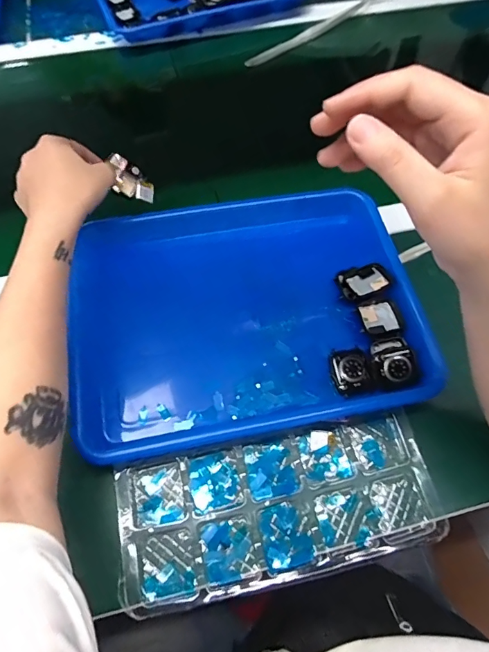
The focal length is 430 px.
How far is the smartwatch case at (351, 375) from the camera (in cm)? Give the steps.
Edges: (346, 350), (356, 394)
Physical size ≈ 4.1 cm
Apparent size = sqrt((356 - 346)^2 + (394 - 350)^2) = 45 px
Distance from the camera = focal length * physical size / apparent size = 430 * 4.1 / 45 = 39.2 cm
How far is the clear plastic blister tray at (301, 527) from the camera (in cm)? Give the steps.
Edges: (119, 548), (432, 481)
Physical size ≈ 27.2 cm
Apparent size = sqrt((432 - 119)^2 + (548 - 481)^2) = 320 px
Distance from the camera = focal length * physical size / apparent size = 430 * 27.2 / 320 = 36.5 cm
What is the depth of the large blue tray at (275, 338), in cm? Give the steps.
Edges: (69, 396), (430, 326)
Physical size ≈ 37.4 cm
Apparent size = sqrt((430 - 69)^2 + (396 - 326)^2) = 368 px
Distance from the camera = focal length * physical size / apparent size = 430 * 37.4 / 368 = 43.7 cm
